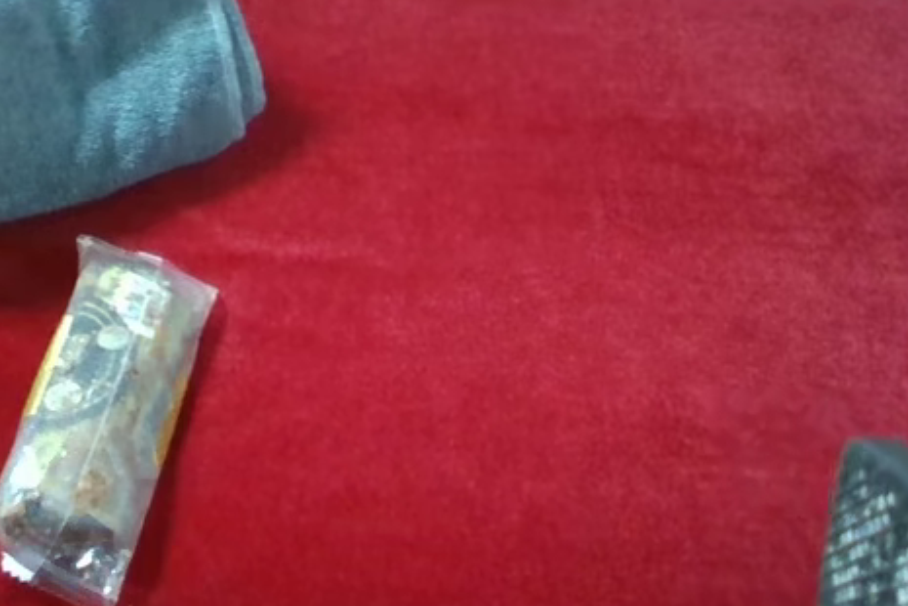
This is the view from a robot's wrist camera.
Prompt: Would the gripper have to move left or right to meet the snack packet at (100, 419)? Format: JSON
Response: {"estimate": "left"}

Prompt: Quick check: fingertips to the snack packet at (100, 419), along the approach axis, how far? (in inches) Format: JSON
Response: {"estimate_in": 9.9}

